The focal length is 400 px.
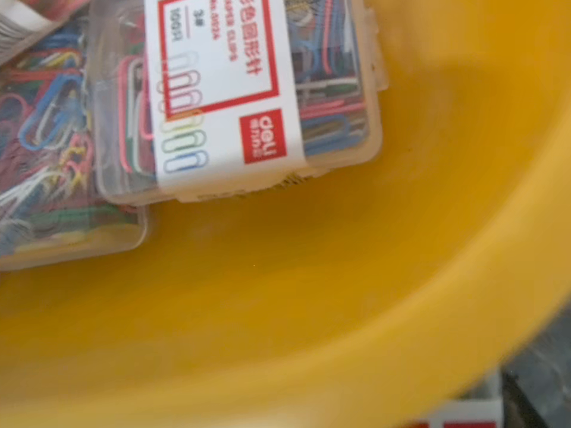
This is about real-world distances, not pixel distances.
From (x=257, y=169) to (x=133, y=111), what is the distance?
0.03 meters

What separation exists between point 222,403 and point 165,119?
0.07m

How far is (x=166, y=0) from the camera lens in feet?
0.32

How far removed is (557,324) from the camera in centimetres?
8.8

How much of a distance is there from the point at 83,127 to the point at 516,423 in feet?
0.37

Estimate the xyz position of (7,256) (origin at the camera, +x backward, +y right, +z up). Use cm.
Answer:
(-11.4, -6.4, -0.8)

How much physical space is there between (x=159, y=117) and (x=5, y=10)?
0.04 meters

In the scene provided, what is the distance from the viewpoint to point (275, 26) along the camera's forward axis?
0.09 m

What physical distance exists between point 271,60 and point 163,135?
29mm

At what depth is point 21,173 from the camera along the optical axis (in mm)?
112

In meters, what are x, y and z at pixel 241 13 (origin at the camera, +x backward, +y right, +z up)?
(-0.092, -0.010, 0.043)

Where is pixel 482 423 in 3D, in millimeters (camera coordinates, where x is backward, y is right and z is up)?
(-71, 36, -35)

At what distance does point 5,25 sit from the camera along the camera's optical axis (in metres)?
0.10

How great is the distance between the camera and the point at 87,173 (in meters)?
0.11

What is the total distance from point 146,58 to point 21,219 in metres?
0.05

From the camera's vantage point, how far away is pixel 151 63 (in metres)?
0.10

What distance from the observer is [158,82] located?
0.10 meters

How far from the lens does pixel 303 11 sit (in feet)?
0.28
